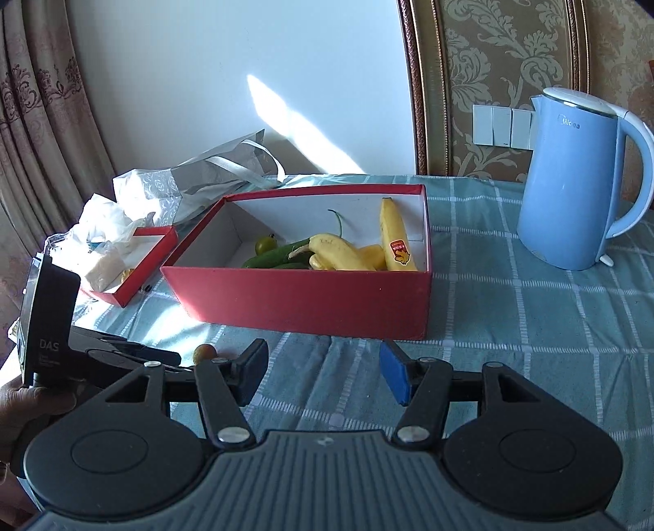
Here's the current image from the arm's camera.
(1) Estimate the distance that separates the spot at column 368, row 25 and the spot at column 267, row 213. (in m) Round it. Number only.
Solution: 0.51
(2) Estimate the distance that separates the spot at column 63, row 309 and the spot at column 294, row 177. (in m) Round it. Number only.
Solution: 0.62
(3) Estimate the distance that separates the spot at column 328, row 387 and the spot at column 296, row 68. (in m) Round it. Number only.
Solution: 0.74
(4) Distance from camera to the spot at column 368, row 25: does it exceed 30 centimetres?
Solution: yes
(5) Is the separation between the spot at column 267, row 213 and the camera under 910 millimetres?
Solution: yes
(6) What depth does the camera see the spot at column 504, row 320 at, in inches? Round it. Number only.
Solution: 12
